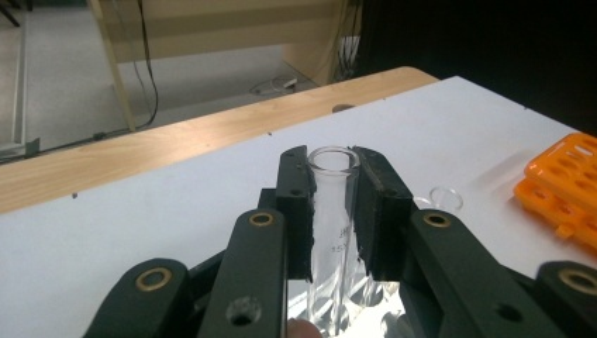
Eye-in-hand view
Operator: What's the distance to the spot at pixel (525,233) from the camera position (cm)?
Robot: ~27.9 centimeters
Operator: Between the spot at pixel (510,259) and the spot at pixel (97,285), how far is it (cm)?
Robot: ~32.0 centimeters
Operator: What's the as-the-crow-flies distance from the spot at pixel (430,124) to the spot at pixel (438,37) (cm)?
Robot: ~101.4 centimeters
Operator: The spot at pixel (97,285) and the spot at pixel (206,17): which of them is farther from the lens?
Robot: the spot at pixel (206,17)
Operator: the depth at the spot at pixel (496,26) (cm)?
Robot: ~102.4 centimeters
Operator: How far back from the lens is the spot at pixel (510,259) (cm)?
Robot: ~25.5 centimeters
